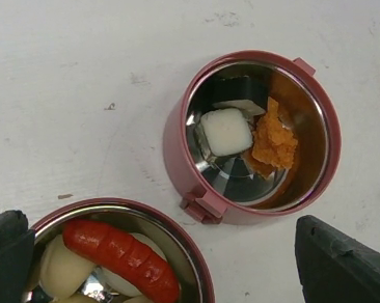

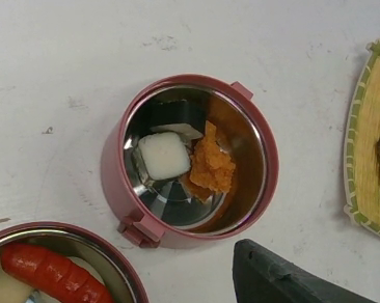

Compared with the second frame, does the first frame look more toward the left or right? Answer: Left.
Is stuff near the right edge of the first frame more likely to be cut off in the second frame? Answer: No.
